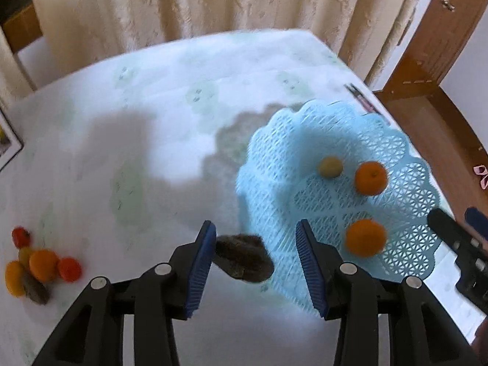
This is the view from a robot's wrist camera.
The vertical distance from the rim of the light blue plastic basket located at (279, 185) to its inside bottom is 0.050 m.
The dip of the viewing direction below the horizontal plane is 64 degrees.
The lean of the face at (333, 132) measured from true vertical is 42 degrees.
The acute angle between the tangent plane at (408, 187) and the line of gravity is 39 degrees.
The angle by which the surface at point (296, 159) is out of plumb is 53 degrees.
